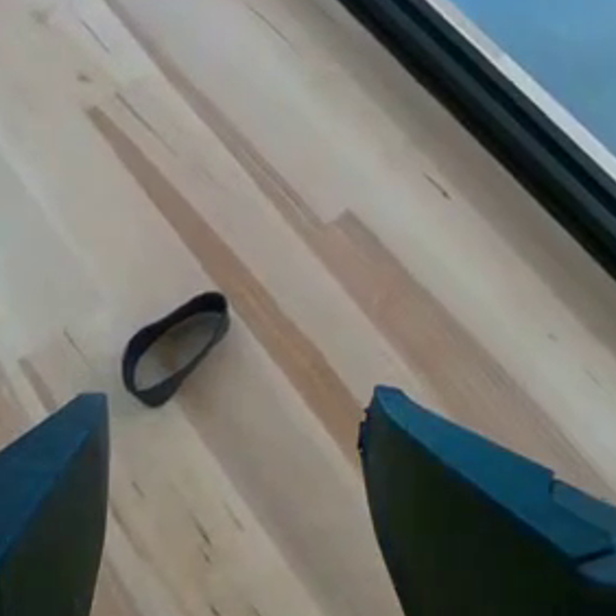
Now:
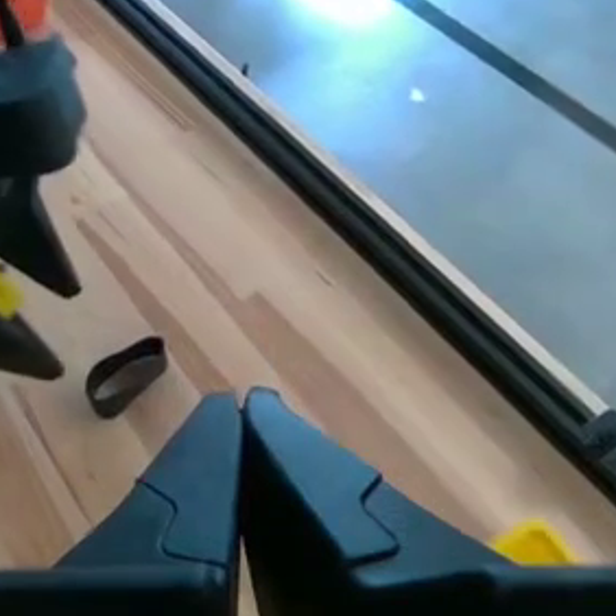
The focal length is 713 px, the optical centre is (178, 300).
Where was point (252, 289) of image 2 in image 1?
[340, 207]
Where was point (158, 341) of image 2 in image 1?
[218, 297]
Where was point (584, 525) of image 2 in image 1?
out of view
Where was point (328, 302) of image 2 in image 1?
[446, 222]
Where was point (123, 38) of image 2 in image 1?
out of view
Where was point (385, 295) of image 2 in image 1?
[525, 210]
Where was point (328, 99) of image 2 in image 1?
out of view
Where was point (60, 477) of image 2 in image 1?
hidden
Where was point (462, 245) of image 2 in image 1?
[521, 60]
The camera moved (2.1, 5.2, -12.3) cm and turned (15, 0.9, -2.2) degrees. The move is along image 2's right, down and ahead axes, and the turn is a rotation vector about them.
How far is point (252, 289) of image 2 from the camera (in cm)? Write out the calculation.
In image 1: (340, 207)
Lens distortion: small
Corrected for the turn = (340, 207) rotated by (-15, -0.9, 2.2) degrees = (328, 401)
Disparity in y = 401 − 289 = 112 px
Pixels from centre = 401 − 300 = 101 px
Depth = (focal length × move down − pixels from centre × move ahead) ÷ disparity = (713 × 5.2 − 101 × (-12.3)) ÷ 112 = (3707.6 − (-1242.3)) ÷ 112 = 4949.9 ÷ 112 = 44.2 cm
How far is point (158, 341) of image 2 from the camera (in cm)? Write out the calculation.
In image 1: (218, 297)
Lens distortion: small
Corrected for the turn = (218, 297) rotated by (-15, -0.9, 2.2) degrees = (204, 489)
Disparity in y = 489 − 341 = 148 px
Pixels from centre = 489 − 300 = 189 px
Depth = (focal length × move down − pixels from centre × move ahead) ÷ disparity = (713 × 5.2 − 189 × (-12.3)) ÷ 148 = (3707.6 − (-2324.7)) ÷ 148 = 6032.3 ÷ 148 = 40.8 cm
